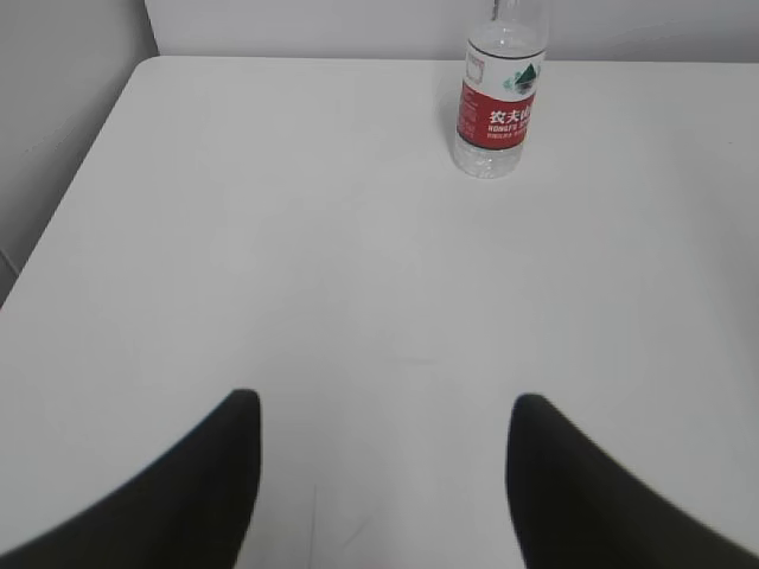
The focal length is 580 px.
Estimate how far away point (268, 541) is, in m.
0.327
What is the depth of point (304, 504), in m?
0.340
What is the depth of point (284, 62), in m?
0.710
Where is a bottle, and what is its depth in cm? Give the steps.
Position in the image: (506, 48)
Endpoints: (463, 81), (534, 92)
Apparent span = √((534 − 463)² + (92 − 81)²) = 72 px
Physical span ≈ 5.8 cm
Depth = focal length × physical span ÷ apparent span = 580 × 5.8 ÷ 72 = 46.7 cm
